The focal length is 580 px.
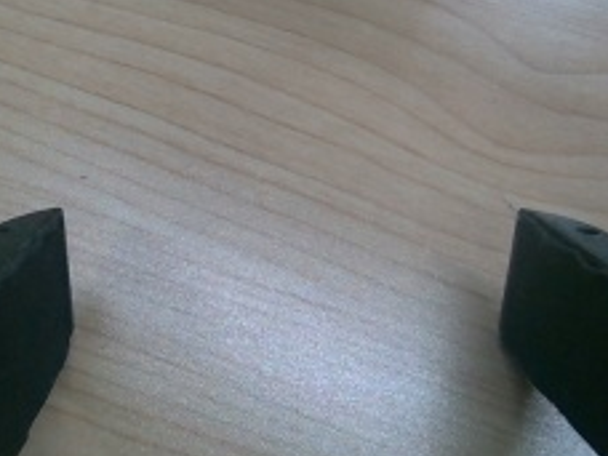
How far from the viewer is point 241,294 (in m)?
0.107

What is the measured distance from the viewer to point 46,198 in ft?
0.366

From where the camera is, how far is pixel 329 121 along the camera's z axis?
0.127 metres

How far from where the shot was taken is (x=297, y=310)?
10.7 cm

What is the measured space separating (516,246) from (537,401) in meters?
0.031

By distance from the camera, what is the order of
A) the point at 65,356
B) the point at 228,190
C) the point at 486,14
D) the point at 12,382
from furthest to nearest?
1. the point at 486,14
2. the point at 228,190
3. the point at 65,356
4. the point at 12,382

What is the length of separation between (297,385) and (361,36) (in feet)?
0.274

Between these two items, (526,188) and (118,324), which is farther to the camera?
(526,188)

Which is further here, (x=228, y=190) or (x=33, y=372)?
(x=228, y=190)

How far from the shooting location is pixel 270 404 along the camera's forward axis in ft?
0.324

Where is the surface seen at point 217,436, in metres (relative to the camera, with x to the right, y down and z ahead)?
(-0.014, 0.034, 0.095)

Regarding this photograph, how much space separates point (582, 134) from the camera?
0.431 feet

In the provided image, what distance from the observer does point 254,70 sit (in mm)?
132

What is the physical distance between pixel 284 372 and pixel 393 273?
0.028 m

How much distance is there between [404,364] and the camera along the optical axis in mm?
104

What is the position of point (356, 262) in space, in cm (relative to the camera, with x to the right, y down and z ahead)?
(0.9, 0.7, 11.2)

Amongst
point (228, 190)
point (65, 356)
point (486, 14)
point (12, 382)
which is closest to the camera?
point (12, 382)

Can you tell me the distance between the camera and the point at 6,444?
0.217ft

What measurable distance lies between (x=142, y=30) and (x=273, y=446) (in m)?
0.098

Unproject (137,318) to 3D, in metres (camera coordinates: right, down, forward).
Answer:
(-0.030, 0.016, 0.103)

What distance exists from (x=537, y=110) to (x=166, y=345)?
0.310 feet

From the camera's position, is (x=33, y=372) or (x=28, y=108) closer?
(x=33, y=372)
